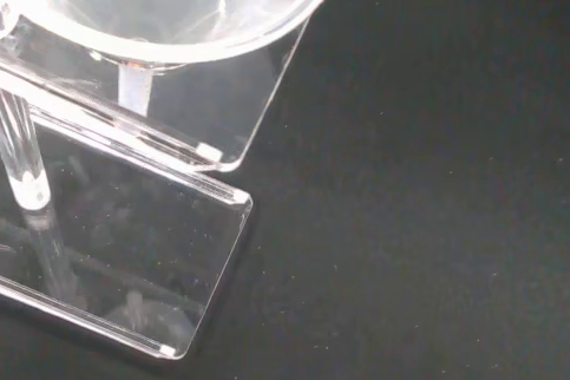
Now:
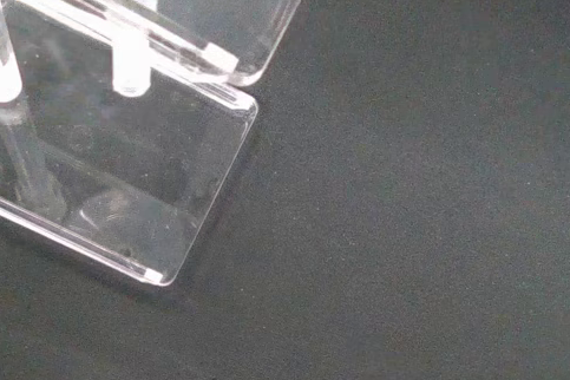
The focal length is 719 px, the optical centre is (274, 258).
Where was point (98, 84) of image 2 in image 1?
[114, 190]
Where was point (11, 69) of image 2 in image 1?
[41, 181]
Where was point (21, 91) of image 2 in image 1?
[50, 200]
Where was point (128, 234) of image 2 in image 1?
[140, 324]
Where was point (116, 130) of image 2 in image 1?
[132, 232]
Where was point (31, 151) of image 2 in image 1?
[56, 252]
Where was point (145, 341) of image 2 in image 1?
out of view
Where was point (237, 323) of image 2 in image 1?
out of view
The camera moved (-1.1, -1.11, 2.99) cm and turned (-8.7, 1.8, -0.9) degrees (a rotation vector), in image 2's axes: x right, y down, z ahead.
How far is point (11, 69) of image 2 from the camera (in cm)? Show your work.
Match in image 1: (41, 181)
Lens distortion: small
Without the rotation = (41, 181) rotated by (8.7, -1.8, 0.9) degrees = (11, 62)
Disparity in y = 62 - 69 = -7 px, too small to triangulate
Estimated depth: about 29.6 cm
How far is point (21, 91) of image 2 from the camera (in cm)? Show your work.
Match in image 1: (50, 200)
Lens distortion: small
Without the rotation = (50, 200) rotated by (8.7, -1.8, 0.9) degrees = (21, 83)
Disparity in y = 83 - 91 = -8 px, too small to triangulate
Estimated depth: about 31.5 cm
